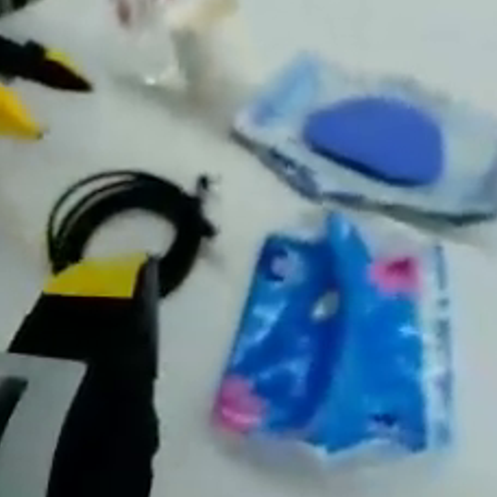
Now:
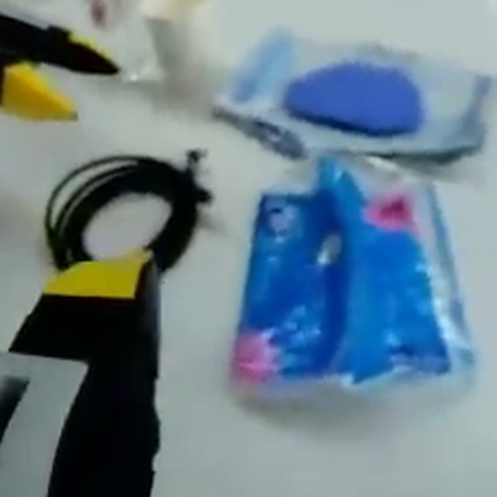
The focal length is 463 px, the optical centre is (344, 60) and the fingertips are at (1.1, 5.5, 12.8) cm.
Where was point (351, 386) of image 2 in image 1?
[326, 456]
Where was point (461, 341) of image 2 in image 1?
[442, 416]
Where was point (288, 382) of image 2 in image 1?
[268, 440]
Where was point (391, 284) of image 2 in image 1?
[382, 349]
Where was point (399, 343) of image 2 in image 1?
[382, 411]
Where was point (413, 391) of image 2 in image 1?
[389, 464]
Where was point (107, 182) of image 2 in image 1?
[112, 195]
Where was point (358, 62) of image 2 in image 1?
[384, 97]
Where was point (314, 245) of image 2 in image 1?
[312, 299]
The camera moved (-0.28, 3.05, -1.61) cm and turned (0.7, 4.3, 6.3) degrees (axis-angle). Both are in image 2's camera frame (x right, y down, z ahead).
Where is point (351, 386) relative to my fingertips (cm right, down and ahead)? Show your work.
Same point in image 1: (326, 456)
Lens distortion: too large to triangulate
Depth ≈ 14.1 cm
Right of the camera ≈ 0.3 cm
Down from the camera ≈ 12.1 cm
Offset = (right, down, depth) - fingertips = (0.3, 12.1, 14.1) - (1.1, 5.5, 12.8) = (-0.8, 6.6, 1.3) cm
Between the fingers? no
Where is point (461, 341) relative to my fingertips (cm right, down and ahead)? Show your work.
Same point in image 1: (442, 416)
Lens distortion: too large to triangulate
Depth ≈ 17.4 cm
Right of the camera ≈ 5.2 cm
Down from the camera ≈ 12.5 cm
Offset = (right, down, depth) - fingertips = (5.2, 12.5, 17.4) - (1.1, 5.5, 12.8) = (4.1, 7.0, 4.6) cm
Between the fingers? no
